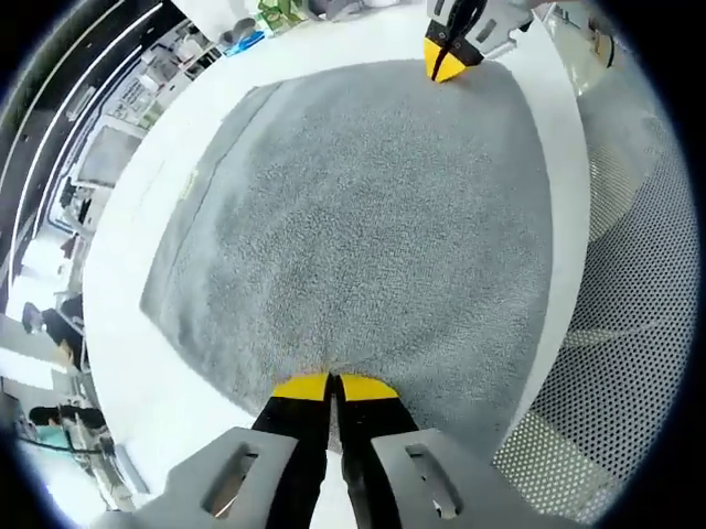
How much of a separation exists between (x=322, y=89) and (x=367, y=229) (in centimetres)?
18.5

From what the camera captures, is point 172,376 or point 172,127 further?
point 172,127

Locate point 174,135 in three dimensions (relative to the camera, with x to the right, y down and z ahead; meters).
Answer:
(-0.379, -0.299, 0.357)

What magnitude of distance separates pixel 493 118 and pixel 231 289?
246 mm

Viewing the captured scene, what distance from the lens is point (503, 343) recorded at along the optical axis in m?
0.093

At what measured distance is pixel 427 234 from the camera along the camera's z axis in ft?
0.404

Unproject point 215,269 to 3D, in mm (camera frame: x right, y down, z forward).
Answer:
(-104, 1, 171)

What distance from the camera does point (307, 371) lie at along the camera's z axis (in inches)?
4.84

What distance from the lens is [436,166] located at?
132mm

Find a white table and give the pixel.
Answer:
(132, 386)

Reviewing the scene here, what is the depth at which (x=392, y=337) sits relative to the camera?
11.4 cm

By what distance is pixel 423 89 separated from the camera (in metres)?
0.156

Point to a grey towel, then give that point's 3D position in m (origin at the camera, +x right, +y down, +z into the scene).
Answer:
(353, 220), at (0.006, -0.028, 0.140)

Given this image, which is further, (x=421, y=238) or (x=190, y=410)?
(x=190, y=410)

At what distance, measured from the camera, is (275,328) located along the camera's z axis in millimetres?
136

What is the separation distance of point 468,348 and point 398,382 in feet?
0.129

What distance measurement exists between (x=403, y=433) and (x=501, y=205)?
130 mm

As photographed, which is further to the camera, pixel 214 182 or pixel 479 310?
pixel 214 182

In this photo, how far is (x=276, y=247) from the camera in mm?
152
